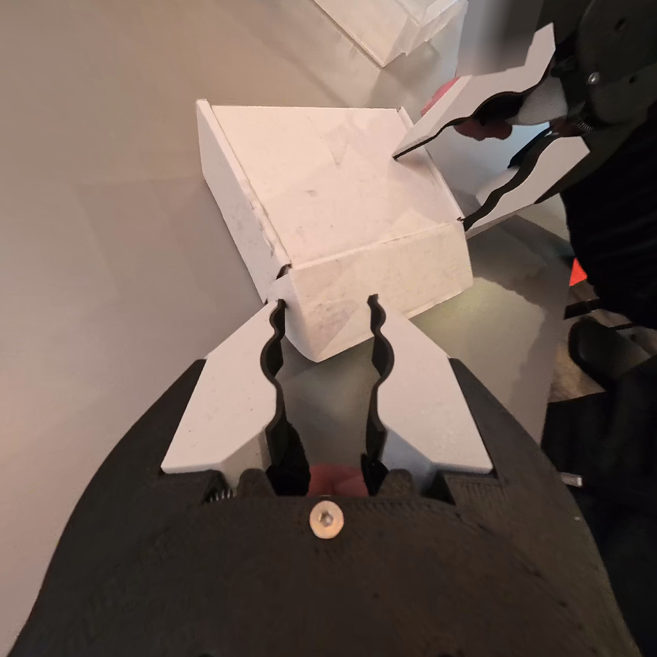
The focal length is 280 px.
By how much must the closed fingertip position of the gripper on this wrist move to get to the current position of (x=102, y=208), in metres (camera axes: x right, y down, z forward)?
(-0.134, -0.056, 0.012)

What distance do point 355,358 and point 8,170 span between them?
22.7cm

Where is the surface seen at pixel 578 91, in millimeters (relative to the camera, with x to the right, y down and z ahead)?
(156, -148, 172)

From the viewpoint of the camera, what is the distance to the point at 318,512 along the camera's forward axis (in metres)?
0.05

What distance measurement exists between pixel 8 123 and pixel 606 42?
34.3 cm

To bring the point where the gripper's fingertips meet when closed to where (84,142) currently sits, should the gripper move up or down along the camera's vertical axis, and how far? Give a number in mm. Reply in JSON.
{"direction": "up", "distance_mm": 99}

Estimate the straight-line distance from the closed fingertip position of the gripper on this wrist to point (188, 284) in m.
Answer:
0.09

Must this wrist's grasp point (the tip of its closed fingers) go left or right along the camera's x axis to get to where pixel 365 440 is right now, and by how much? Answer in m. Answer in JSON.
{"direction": "right", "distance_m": 0.025}

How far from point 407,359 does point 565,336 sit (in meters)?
1.71

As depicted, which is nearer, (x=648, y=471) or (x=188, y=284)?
(x=188, y=284)

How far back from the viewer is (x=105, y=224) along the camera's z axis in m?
0.16

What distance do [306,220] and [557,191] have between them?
186 mm

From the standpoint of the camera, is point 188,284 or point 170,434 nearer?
point 170,434

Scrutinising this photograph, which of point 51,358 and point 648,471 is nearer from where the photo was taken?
point 51,358

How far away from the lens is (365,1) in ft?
0.94

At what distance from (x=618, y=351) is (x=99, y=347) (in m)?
0.52

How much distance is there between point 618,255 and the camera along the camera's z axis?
0.30 metres

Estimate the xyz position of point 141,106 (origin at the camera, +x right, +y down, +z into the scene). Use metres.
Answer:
(-0.130, -0.154, 0.191)

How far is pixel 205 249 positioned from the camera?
0.18 m

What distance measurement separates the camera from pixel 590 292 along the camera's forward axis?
1.82m

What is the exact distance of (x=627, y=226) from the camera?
27.6cm

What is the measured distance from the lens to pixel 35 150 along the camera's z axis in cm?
15.8

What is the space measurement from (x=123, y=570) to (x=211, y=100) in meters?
0.28

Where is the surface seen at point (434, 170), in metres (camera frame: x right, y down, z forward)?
(0.081, -0.120, 0.210)

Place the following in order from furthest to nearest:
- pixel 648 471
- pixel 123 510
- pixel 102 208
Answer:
1. pixel 648 471
2. pixel 102 208
3. pixel 123 510

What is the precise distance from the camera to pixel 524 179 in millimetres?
194

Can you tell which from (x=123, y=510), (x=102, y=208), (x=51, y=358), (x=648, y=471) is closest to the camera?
(x=123, y=510)
